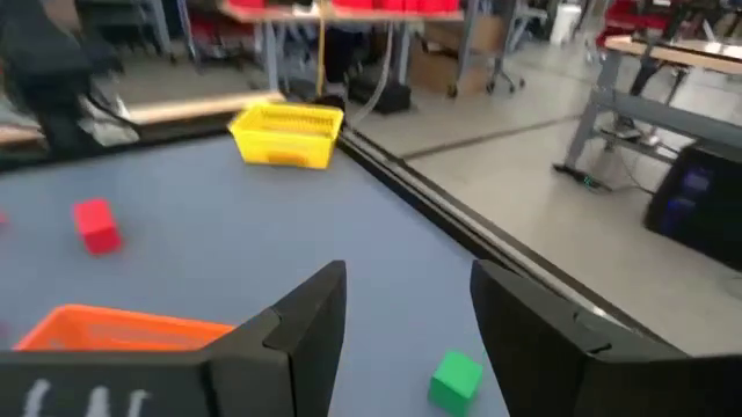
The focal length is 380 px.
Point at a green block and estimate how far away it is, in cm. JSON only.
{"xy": [457, 377], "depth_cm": 26.0}
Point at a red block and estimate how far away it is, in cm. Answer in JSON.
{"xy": [96, 226], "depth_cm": 36.6}
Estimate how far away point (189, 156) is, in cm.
55.4
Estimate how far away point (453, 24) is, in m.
3.306
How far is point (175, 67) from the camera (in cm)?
349.3
